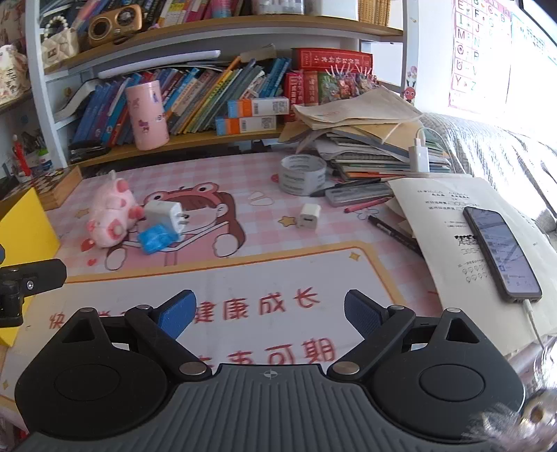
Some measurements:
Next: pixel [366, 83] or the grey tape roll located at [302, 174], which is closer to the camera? the grey tape roll located at [302, 174]
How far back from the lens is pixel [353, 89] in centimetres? 53 cm
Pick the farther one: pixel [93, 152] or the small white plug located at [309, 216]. pixel [93, 152]
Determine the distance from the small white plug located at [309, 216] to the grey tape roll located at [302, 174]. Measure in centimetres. 9 cm
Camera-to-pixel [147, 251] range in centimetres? 31 cm
